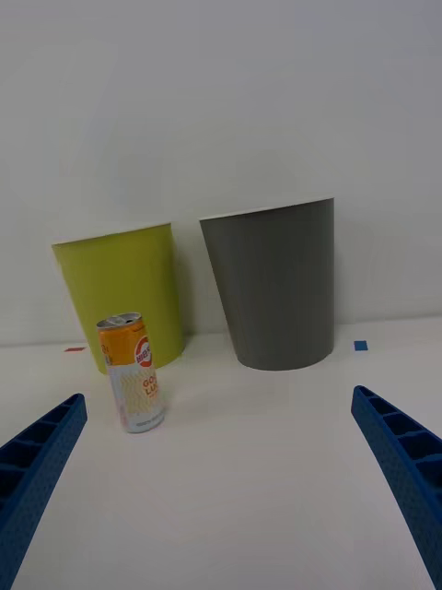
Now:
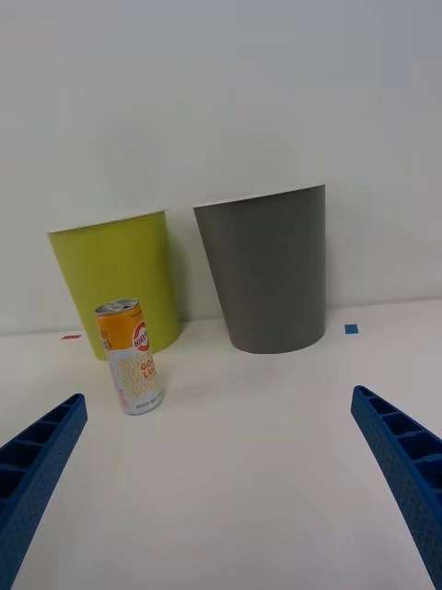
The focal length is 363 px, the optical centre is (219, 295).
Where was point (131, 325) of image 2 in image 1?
[133, 340]
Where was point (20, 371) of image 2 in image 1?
[21, 385]
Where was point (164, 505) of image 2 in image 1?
[163, 533]
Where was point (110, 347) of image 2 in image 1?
[111, 362]
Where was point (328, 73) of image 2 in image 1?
[336, 86]
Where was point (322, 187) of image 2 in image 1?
[331, 200]
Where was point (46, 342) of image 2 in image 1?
[49, 354]
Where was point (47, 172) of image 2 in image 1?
[54, 184]
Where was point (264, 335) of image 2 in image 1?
[271, 351]
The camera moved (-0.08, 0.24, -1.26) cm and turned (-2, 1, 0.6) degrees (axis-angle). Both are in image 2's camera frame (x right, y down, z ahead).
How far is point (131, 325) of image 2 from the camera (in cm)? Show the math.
Same point in image 1: (133, 340)
Lens distortion: small
Corrected for the turn = (133, 340) rotated by (2, -1, -0.6) degrees = (127, 328)
Shift in x = 127 - 131 = -4 px, too small to triangulate
Depth by eye ≈ 41.1 cm
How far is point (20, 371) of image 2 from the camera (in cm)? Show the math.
Same point in image 1: (21, 385)
Lens distortion: small
Corrected for the turn = (21, 385) rotated by (2, -1, -0.6) degrees = (15, 375)
Shift in x = 15 - 20 = -5 px, too small to triangulate
Depth by eye ≈ 63.1 cm
